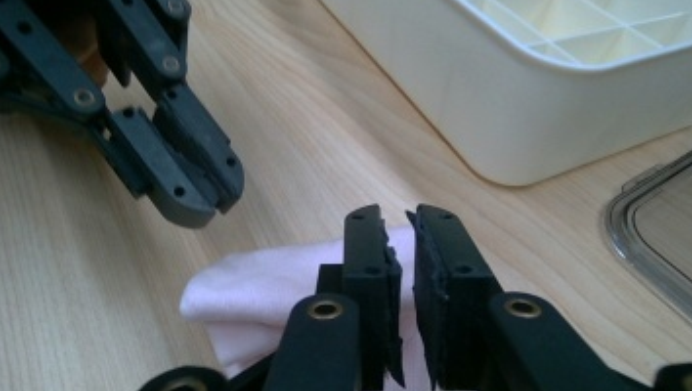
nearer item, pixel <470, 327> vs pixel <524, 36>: Pixel <470, 327>.
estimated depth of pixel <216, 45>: 297 millimetres.
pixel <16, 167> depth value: 211 millimetres.
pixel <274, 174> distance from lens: 219 millimetres.
